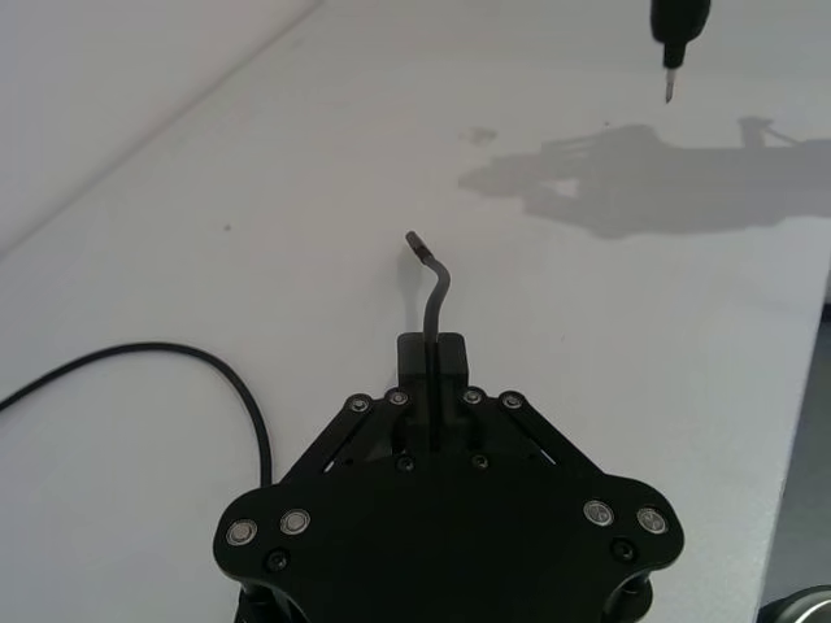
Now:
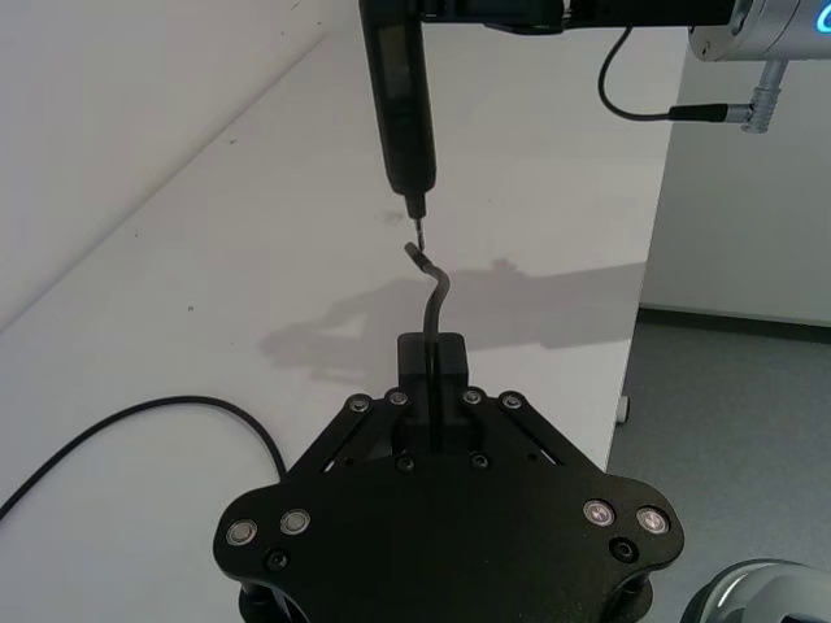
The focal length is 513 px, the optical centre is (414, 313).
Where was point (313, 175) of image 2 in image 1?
[392, 68]
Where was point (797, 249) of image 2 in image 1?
out of view
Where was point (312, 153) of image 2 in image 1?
[392, 44]
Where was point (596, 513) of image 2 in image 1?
on the gripper
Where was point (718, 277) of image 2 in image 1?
out of view
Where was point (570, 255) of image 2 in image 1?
[730, 178]
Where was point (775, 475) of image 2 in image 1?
out of view
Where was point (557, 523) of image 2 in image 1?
on the gripper
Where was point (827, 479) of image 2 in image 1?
out of view
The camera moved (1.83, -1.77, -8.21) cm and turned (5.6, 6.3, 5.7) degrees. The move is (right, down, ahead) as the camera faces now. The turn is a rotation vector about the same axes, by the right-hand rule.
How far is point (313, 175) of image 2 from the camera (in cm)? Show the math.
Match in image 1: (392, 68)
Lens distortion: small
Without the rotation = (392, 68) rotated by (-5.6, -6.3, -5.7) degrees = (316, 130)
Shift in y = 130 - 175 = -45 px
Pixels from centre = 130 - 313 = -183 px
Depth = (focal length * move down - pixels from centre * move ahead) / shift = (513 * (-1.77) - (-183) * (-8.21)) / (-45) = (-908.01 - 1502.43) / (-45) = -2410.44 / (-45) = 53.6 cm
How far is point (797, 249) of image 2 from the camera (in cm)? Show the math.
Match in image 1: out of view, so can't triangulate
Estimated depth ~ 100.8 cm
